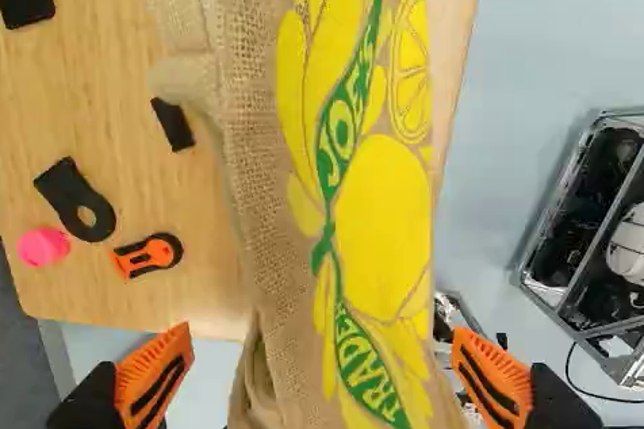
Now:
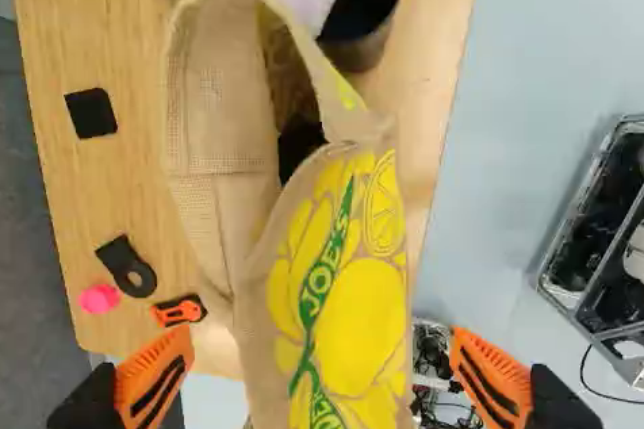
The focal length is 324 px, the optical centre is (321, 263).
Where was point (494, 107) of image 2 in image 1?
[489, 52]
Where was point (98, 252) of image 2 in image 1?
[37, 182]
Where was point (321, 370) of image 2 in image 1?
[343, 269]
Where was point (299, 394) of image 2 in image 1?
[324, 282]
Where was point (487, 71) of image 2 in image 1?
[482, 11]
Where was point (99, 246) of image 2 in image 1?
[39, 175]
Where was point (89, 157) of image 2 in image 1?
[22, 53]
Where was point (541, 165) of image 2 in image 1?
[539, 115]
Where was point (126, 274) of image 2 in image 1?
[75, 210]
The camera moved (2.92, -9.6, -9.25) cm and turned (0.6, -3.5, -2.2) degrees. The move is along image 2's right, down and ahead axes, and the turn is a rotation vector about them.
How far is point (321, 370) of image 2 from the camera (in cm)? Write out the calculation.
Same point in image 1: (343, 269)
Lens distortion: small
Corrected for the turn = (343, 269) rotated by (-0.6, 3.5, 2.2) degrees = (363, 274)
Shift in y = 274 - 370 = -96 px
Pixels from centre = 274 - 263 = 11 px
Depth = (focal length * move down - pixels from centre * move ahead) / shift = (324 * (-9.6) - 11 * (-9.25)) / (-96) = (-3110.4 - (-101.75)) / (-96) = -3008.65 / (-96) = 31.3 cm
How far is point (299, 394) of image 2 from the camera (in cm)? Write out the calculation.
Same point in image 1: (324, 282)
Lens distortion: small
Corrected for the turn = (324, 282) rotated by (-0.6, 3.5, 2.2) degrees = (343, 286)
Shift in y = 286 - 394 = -108 px
Pixels from centre = 286 - 263 = 23 px
Depth = (focal length * move down - pixels from centre * move ahead) / shift = (324 * (-9.6) - 23 * (-9.25)) / (-108) = (-3110.4 - (-212.75)) / (-108) = -2897.65 / (-108) = 26.8 cm
